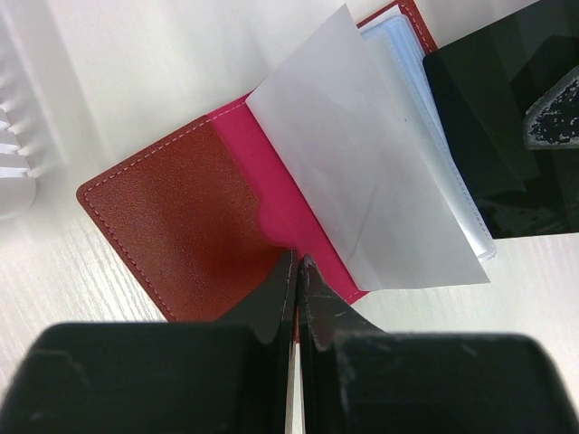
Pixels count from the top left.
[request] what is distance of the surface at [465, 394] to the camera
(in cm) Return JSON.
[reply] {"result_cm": 3.0}
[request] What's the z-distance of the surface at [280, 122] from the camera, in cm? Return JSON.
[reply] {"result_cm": 13.8}
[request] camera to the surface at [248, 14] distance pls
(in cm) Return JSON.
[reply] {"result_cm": 14.8}
